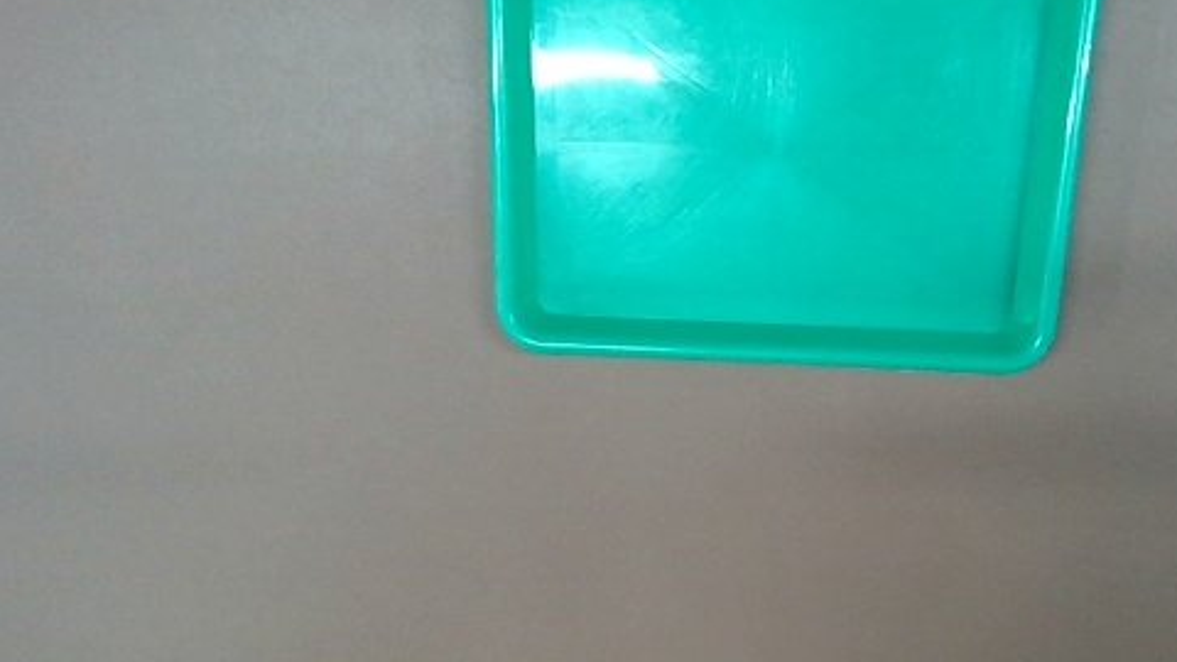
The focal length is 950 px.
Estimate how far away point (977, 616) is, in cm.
65.0
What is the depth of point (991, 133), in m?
0.557
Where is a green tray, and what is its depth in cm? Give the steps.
Pixel: (788, 123)
Opposite edges: (493, 131), (1077, 141)
Apparent size = √((1077 - 493)² + (141 - 131)²) = 584 px
Physical size ≈ 33.3 cm
Distance from the camera = focal length · physical size / apparent size = 950 · 33.3 / 584 = 54.2 cm
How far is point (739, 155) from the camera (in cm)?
56.9
